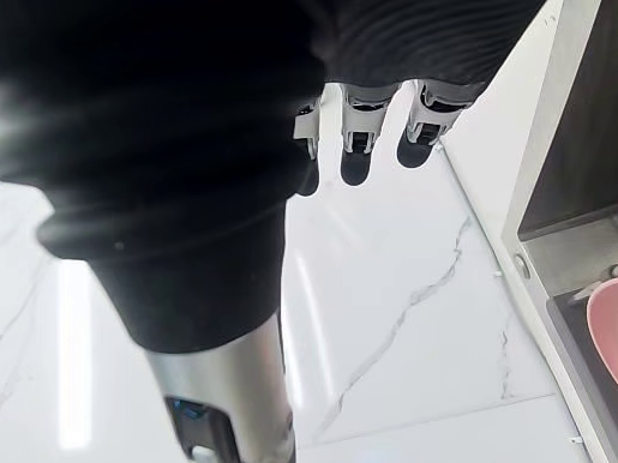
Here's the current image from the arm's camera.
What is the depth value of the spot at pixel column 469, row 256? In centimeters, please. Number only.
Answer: 53.1
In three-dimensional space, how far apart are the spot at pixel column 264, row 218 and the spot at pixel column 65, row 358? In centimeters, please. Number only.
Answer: 73.9
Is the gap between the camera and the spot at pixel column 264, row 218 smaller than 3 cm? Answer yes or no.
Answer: no
